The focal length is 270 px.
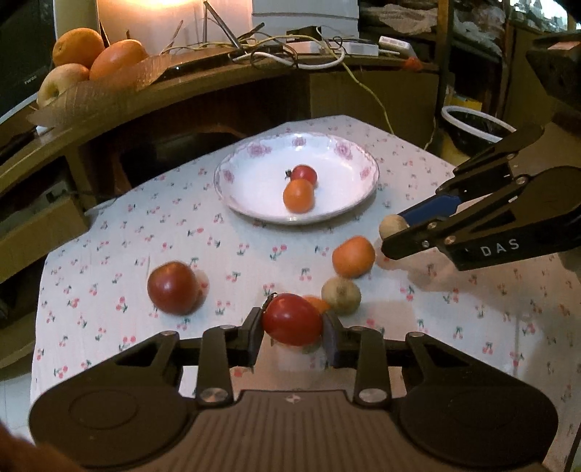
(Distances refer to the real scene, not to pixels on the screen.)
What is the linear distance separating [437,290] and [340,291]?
9.1 cm

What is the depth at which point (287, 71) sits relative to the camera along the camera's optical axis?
38.1 centimetres

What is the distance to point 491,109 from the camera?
88.4 cm

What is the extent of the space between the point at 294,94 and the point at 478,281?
445mm

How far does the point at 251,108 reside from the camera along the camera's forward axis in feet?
1.604

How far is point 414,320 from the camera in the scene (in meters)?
0.190

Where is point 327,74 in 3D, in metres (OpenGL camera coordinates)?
(0.065, 0.325, -0.418)

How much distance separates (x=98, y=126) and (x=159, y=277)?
0.778 ft

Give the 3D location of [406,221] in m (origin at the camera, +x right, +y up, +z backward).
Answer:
(0.086, 0.023, -0.192)

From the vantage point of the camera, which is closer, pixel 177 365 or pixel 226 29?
pixel 177 365

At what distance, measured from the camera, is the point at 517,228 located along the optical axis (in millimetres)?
84

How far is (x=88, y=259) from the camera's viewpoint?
9.91 inches

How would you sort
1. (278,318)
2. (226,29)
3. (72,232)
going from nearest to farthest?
1. (278,318)
2. (72,232)
3. (226,29)

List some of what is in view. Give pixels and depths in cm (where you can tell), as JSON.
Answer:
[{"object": "dark red fruit", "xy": [173, 288], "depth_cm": 18.4}, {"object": "small tomato", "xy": [304, 174], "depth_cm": 28.3}, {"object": "white cherry-print cloth", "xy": [145, 232], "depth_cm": 27.7}, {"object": "fruit basket", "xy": [91, 69]}, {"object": "red tomato", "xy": [292, 320], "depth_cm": 13.9}, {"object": "white flowered plate", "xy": [349, 189], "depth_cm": 29.4}]

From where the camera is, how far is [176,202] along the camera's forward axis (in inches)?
12.38

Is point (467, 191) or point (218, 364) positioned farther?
point (467, 191)

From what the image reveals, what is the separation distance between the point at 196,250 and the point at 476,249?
23.3 cm

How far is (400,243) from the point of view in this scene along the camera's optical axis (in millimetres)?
171
